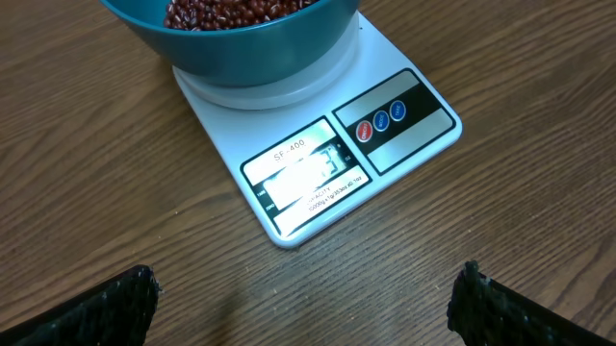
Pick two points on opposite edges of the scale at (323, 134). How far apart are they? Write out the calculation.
True size ≈ 15.0 cm
Edge pixels: (225, 163), (402, 54)
Apparent size = sqrt((402 - 225)^2 + (163 - 54)^2) = 208 px
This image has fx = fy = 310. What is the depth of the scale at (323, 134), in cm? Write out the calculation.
Distance from the camera = focal length * true size / apparent size = 310 * 15.0 / 208 = 22.4 cm
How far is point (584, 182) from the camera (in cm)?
20.8
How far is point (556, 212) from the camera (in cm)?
20.2
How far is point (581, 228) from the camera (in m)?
0.197
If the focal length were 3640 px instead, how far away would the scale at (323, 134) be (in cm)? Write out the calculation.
Distance from the camera = focal length * true size / apparent size = 3640 * 15.0 / 208 = 262.5 cm
